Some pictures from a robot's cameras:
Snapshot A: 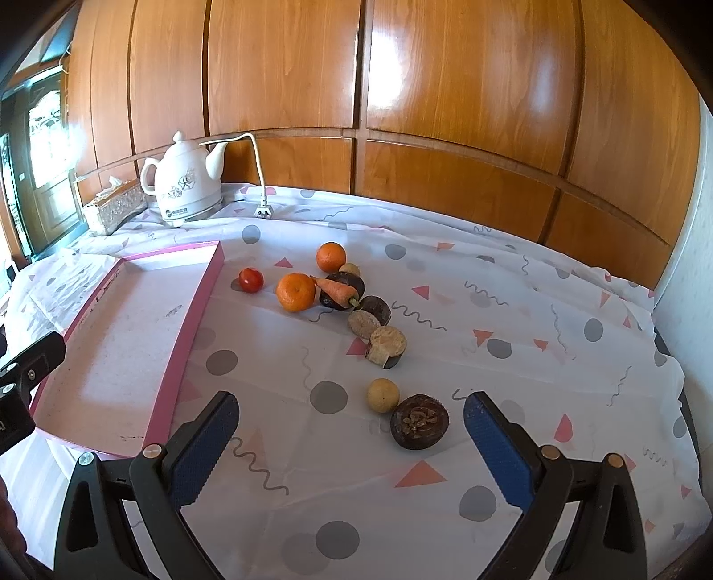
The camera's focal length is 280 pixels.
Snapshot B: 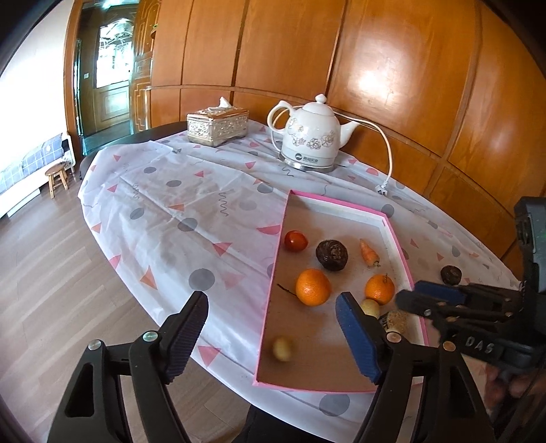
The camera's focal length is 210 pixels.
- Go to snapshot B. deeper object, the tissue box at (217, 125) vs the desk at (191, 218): The tissue box
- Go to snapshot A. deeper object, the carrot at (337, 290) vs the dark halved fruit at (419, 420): The carrot
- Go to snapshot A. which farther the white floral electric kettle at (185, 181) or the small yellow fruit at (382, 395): The white floral electric kettle
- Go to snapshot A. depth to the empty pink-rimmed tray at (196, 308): 25cm
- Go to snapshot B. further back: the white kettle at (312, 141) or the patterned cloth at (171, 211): The white kettle
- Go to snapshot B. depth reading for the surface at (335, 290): 25cm
